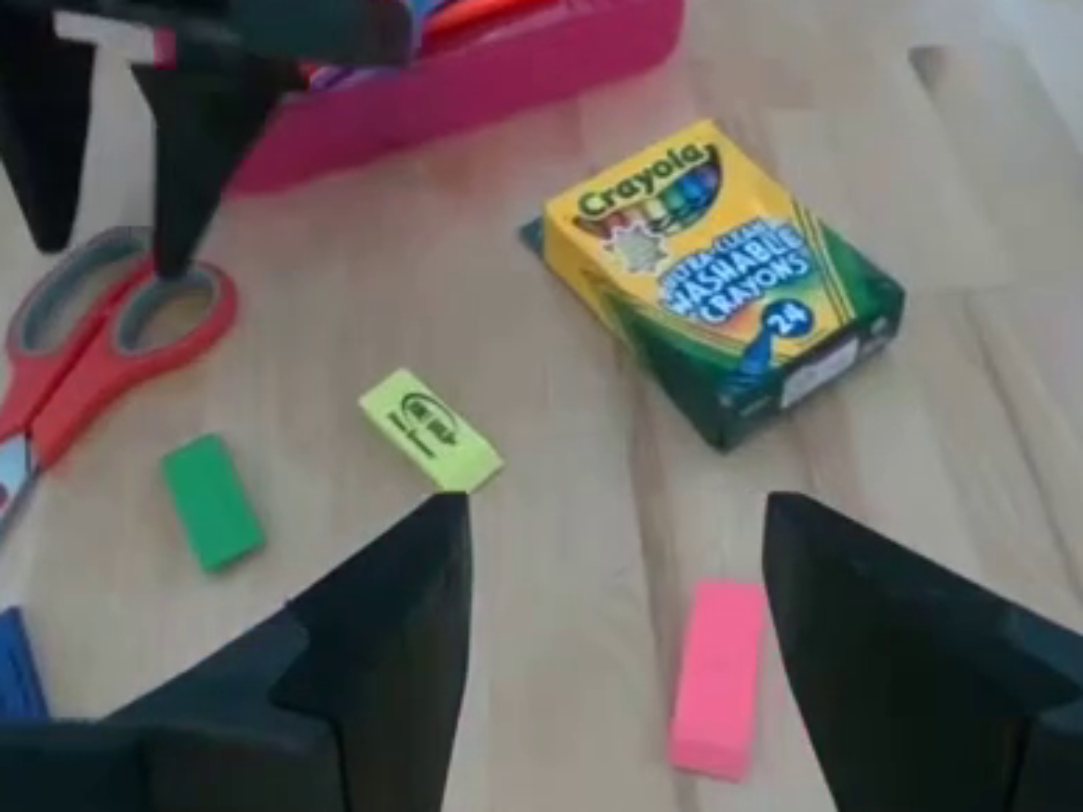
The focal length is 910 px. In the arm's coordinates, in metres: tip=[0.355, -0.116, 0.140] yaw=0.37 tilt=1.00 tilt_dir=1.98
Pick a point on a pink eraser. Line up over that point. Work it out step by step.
Pink eraser: pixel (721, 648)
Where the gripper would land: (612, 804)
Offset right in the picture ≈ 0.030 m
Offset up in the picture ≈ 0.037 m
Picture right, in the arm's axes = (cos(yaw), sin(yaw)) = (cos(0.37), sin(0.37)) = (0.932, 0.362)
Picture up, in the arm's axes = (-sin(yaw), cos(yaw)) = (-0.362, 0.932)
Move = offset right × picture right + offset up × picture up = 0.030 × (0.932, 0.362) + 0.037 × (-0.362, 0.932) = (0.015, 0.045) m
New position = tip + move = (0.355, -0.116) + (0.015, 0.045) = (0.370, -0.071) m
Distance to move = √(0.015² + 0.045²) = 0.047 m
Lined up before moving (within 0.02 m)? 0.047 ≥ 0.02, so no
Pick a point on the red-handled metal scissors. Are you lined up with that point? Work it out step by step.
Red-handled metal scissors: pixel (76, 372)
Where the gripper would land: (612, 804)
Offset right in the picture ≈ -0.176 m
Offset up in the picture ≈ 0.135 m
Picture right, in the arm's axes = (cos(yaw), sin(yaw)) = (cos(0.37), sin(0.37)) = (0.932, 0.362)
Picture up, in the arm's axes = (-sin(yaw), cos(yaw)) = (-0.362, 0.932)
Move = offset right × picture right + offset up × picture up = -0.176 × (0.932, 0.362) + 0.135 × (-0.362, 0.932) = (-0.213, 0.062) m
New position = tip + move = (0.355, -0.116) + (-0.213, 0.062) = (0.142, -0.054) m
Distance to move = √((-0.213)² + 0.062²) = 0.222 m
Lined up (within 0.02 m)? 0.222 ≥ 0.02, so no
